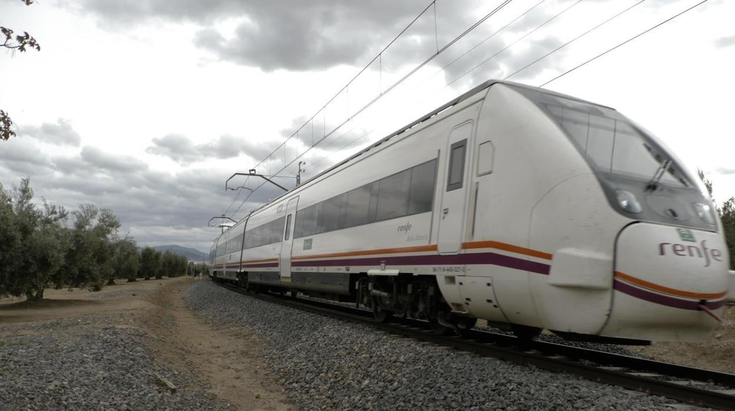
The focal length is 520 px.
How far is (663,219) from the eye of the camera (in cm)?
534

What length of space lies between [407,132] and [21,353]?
6.90 meters

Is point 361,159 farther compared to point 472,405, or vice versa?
point 361,159

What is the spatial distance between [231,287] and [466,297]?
28615 millimetres

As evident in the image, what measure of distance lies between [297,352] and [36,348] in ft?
13.9

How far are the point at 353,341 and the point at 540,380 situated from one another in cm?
411

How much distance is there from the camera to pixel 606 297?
5125 mm

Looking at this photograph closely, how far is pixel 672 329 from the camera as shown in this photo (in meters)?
5.16

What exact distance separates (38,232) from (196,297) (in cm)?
1051

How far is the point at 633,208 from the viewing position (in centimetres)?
527

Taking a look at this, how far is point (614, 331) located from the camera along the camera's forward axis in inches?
203

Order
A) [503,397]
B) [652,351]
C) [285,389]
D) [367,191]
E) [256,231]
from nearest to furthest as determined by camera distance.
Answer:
[503,397] → [285,389] → [367,191] → [652,351] → [256,231]

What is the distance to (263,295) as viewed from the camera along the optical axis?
2144cm

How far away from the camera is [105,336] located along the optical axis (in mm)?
9492

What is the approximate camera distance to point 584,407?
173 inches

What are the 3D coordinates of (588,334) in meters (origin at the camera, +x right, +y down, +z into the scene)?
(2.37, 1.39, 5.55)

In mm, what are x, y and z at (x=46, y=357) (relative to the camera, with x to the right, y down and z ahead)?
(-4528, 2141, 7305)

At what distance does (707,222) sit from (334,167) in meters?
9.12

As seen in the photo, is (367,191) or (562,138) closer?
(562,138)

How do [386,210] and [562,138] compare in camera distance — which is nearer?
[562,138]

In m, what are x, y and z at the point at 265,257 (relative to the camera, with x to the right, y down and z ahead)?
(-3.66, 1.86, 18.64)

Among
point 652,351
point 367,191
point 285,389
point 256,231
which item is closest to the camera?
point 285,389

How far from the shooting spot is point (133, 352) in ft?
28.7
